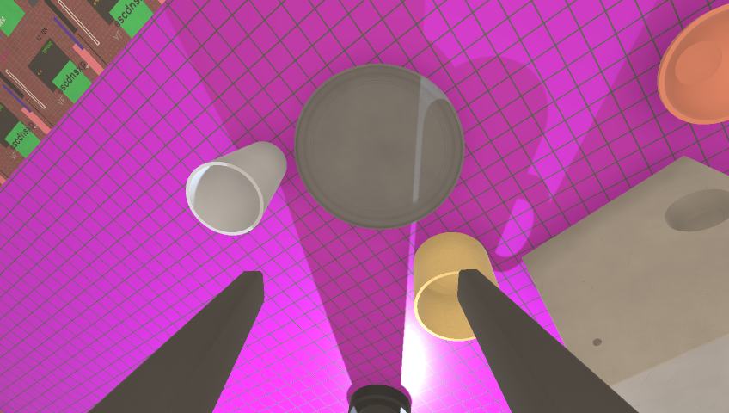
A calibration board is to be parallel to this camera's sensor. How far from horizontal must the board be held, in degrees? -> 26
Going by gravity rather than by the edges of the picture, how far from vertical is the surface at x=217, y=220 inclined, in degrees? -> 6
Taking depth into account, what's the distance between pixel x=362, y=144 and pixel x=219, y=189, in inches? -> 5.8
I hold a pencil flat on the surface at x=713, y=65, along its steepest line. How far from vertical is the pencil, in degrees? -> 90
